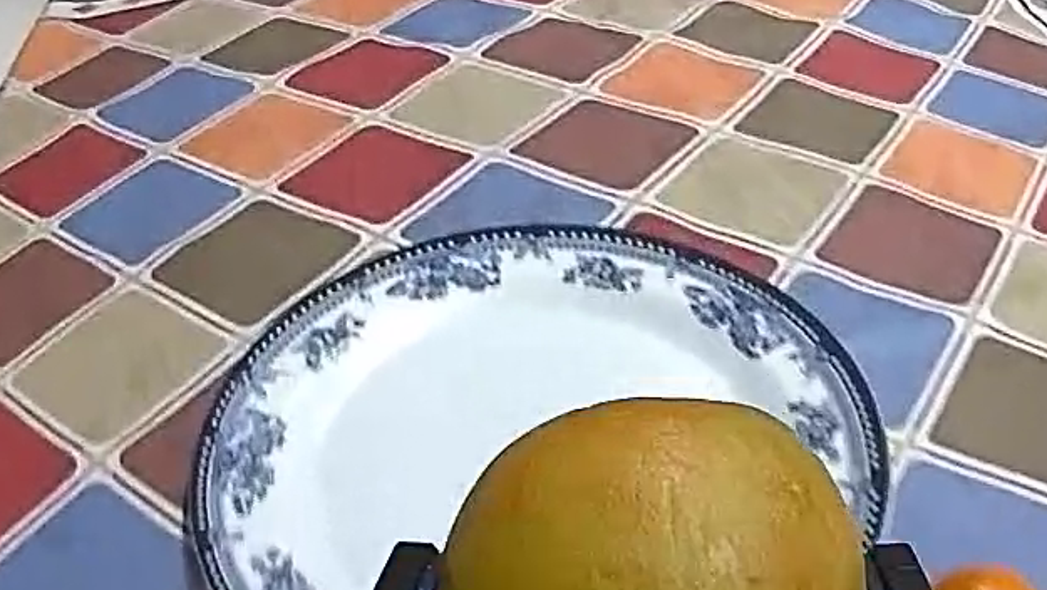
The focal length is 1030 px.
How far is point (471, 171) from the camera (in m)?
0.453
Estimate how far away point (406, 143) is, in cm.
47.1
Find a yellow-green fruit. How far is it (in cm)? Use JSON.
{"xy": [657, 570], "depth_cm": 9.2}
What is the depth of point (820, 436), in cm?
32.0
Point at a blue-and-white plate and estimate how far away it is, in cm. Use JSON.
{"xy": [377, 396], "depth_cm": 33.6}
